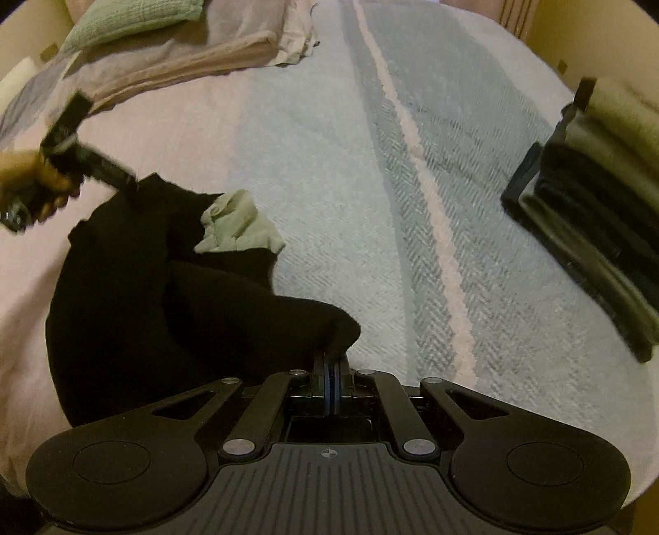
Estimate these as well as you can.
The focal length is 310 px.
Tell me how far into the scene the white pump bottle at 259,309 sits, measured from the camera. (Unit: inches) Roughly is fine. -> Not in this picture
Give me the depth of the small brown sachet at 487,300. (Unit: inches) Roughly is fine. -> Not in this picture
